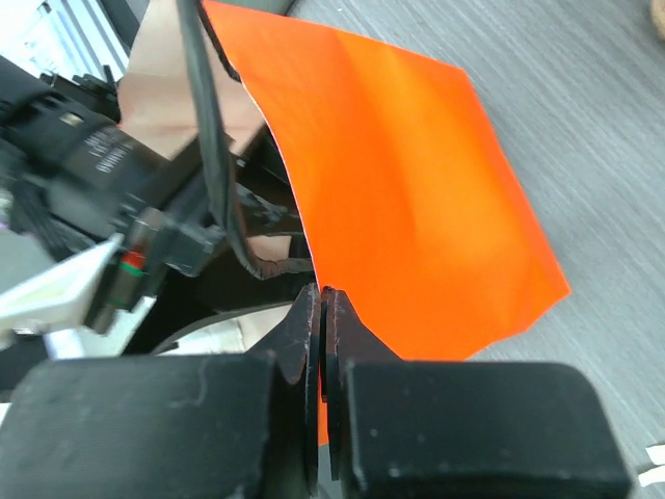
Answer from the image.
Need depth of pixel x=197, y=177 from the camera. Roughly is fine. 15 centimeters
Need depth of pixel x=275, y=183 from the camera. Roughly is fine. 20 centimeters
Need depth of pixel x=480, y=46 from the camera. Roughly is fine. 41 centimeters
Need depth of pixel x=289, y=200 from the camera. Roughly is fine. 19 centimeters
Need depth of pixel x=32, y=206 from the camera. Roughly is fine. 16 centimeters
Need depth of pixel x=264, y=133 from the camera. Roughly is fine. 19 centimeters
